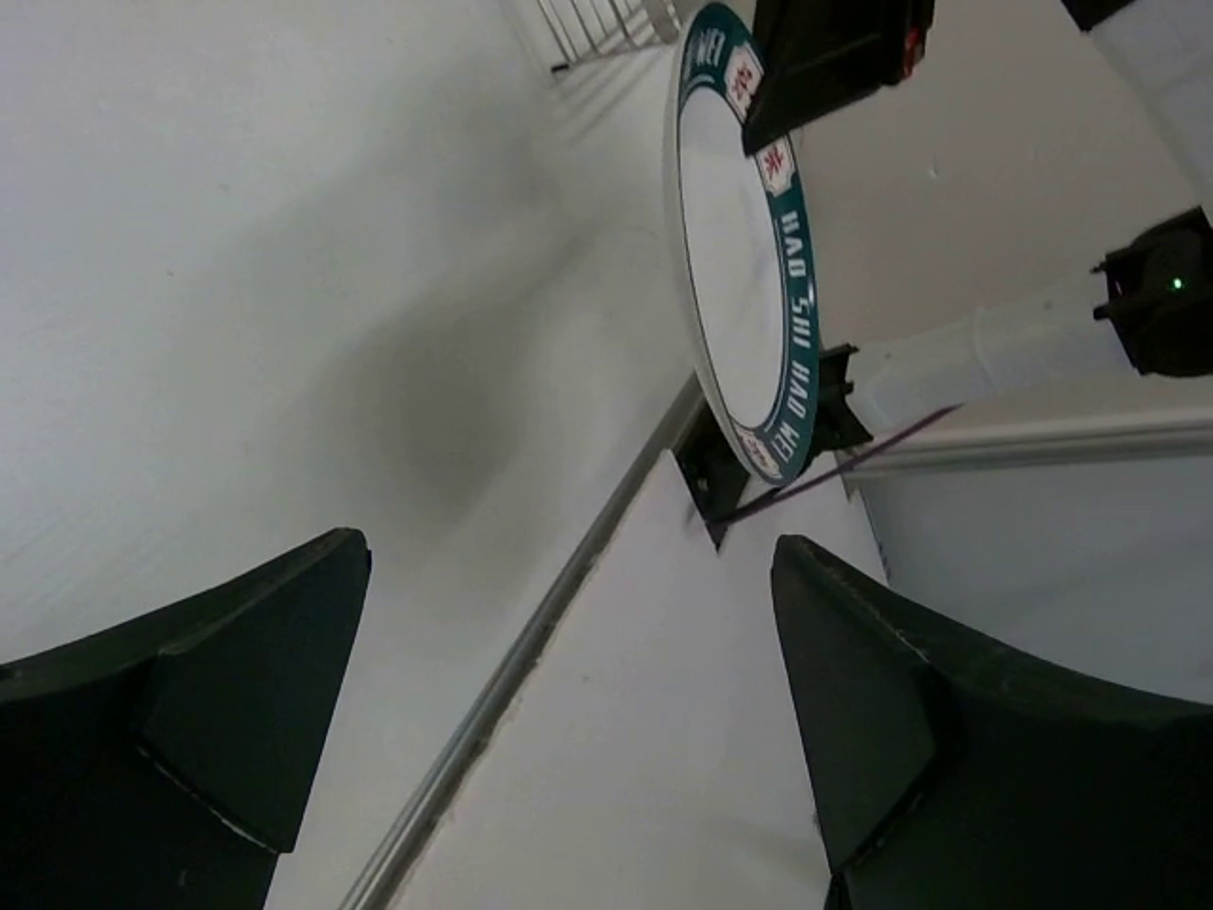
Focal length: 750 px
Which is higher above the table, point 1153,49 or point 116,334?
point 1153,49
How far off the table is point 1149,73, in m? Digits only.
0.35
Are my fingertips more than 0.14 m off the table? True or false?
true
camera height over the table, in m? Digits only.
0.33
